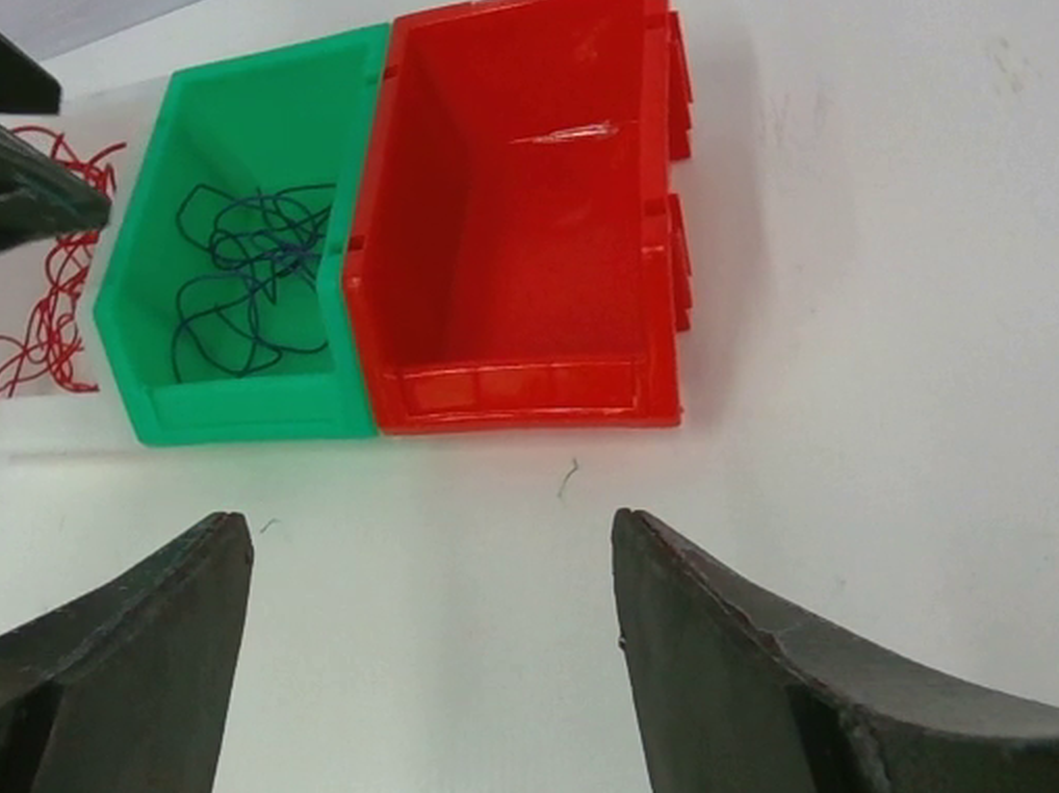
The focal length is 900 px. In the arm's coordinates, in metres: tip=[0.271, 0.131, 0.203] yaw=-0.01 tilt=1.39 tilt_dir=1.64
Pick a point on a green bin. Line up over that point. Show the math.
Green bin: at (265, 119)
Spot straight below the gripper: (644, 720)
Offset right in the picture: about -0.147 m
Offset up in the picture: about 0.287 m
Picture right, in the arm's axes = (cos(yaw), sin(yaw)) = (cos(-0.01), sin(-0.01)) = (1.000, -0.010)
Picture up, in the arm's axes = (-sin(yaw), cos(yaw)) = (0.010, 1.000)
Move = offset right * picture right + offset up * picture up = -0.147 * (1.000, -0.010) + 0.287 * (0.010, 1.000) = (-0.144, 0.288) m
New position = tip + move = (0.271, 0.131) + (-0.144, 0.288) = (0.127, 0.419) m
Distance to move = sqrt((-0.144)^2 + 0.288^2) = 0.322 m
Lined up already (within 0.02 m)? 0.322 >= 0.02, so no
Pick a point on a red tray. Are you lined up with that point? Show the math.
Red tray: at (514, 246)
Spot straight below the gripper: (644, 720)
Offset right in the picture: about -0.037 m
Offset up in the picture: about 0.212 m
Picture right, in the arm's axes = (cos(yaw), sin(yaw)) = (cos(-0.01), sin(-0.01)) = (1.000, -0.010)
Picture up, in the arm's axes = (-sin(yaw), cos(yaw)) = (0.010, 1.000)
Move = offset right * picture right + offset up * picture up = -0.037 * (1.000, -0.010) + 0.212 * (0.010, 1.000) = (-0.035, 0.212) m
New position = tip + move = (0.271, 0.131) + (-0.035, 0.212) = (0.236, 0.343) m
Distance to move = sqrt((-0.035)^2 + 0.212^2) = 0.215 m
Lined up (within 0.02 m)? 0.215 >= 0.02, so no
